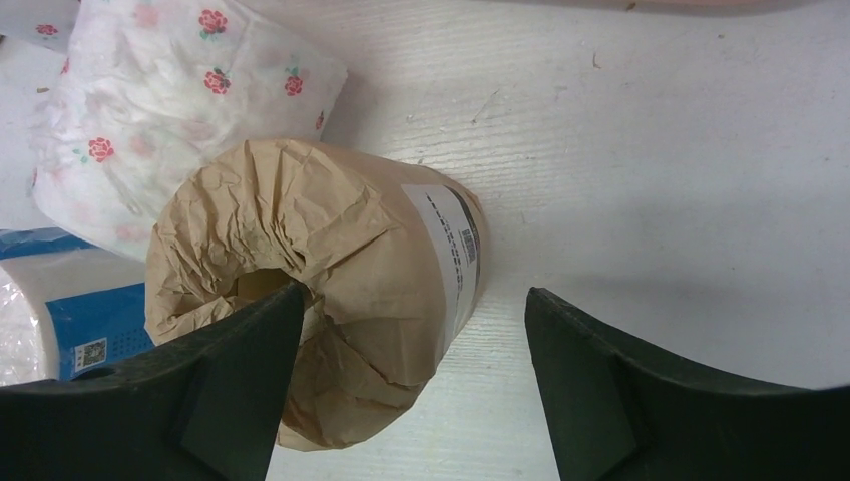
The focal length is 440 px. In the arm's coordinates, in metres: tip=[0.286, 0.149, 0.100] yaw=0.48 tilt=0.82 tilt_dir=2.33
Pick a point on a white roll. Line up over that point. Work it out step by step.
White roll: pixel (72, 288)
Spot straight below the gripper: (412, 293)
Offset right in the picture ≈ -0.180 m
Offset up in the picture ≈ -0.011 m
Picture right, in the arm's axes = (cos(yaw), sin(yaw)) = (cos(0.48), sin(0.48)) = (0.887, 0.462)
Picture up, in the arm's axes = (-sin(yaw), cos(yaw)) = (-0.462, 0.887)
Move = offset right × picture right + offset up × picture up = -0.180 × (0.887, 0.462) + (-0.011) × (-0.462, 0.887) = (-0.155, -0.093) m
New position = tip + move = (0.286, 0.149) + (-0.155, -0.093) = (0.131, 0.056) m
Distance to move = √((-0.155)² + (-0.093)²) = 0.181 m
Lined up before the move (within 0.02 m)? 0.181 ≥ 0.02, so no
